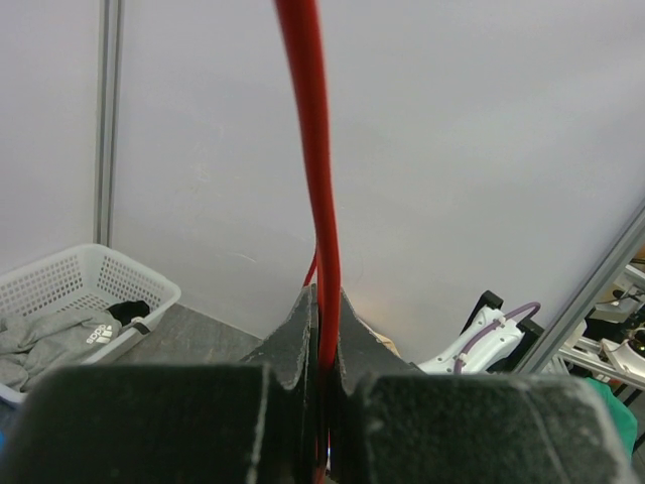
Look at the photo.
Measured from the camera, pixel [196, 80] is 0.76 m away.
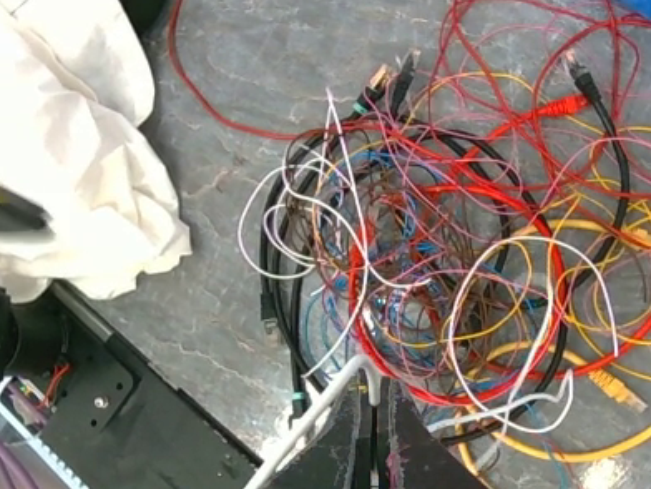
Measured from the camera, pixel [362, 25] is 0.56 m away.
